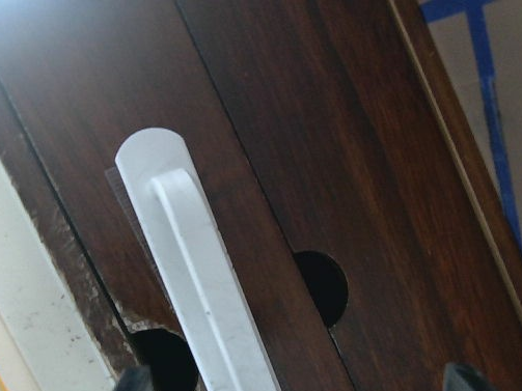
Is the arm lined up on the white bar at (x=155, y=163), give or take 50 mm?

No

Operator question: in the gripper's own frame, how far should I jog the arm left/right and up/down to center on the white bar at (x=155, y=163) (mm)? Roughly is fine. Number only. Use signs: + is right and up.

[-56, 63]

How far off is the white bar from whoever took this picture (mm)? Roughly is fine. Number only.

199

